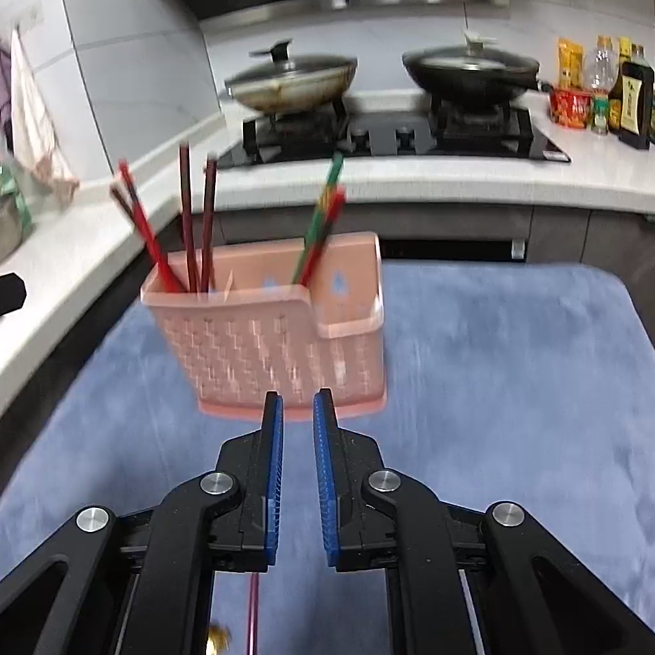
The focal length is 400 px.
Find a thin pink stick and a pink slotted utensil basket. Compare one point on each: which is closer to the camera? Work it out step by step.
Thin pink stick: at (253, 635), depth: about 21.5 cm
Pink slotted utensil basket: at (275, 337), depth: about 30.5 cm
Depths: 21.5 < 30.5
Closer to the camera: thin pink stick
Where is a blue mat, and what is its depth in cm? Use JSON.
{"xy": [521, 389], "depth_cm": 33.8}
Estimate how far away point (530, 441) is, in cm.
29.4
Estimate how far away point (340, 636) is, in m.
0.207
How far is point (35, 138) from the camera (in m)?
0.671
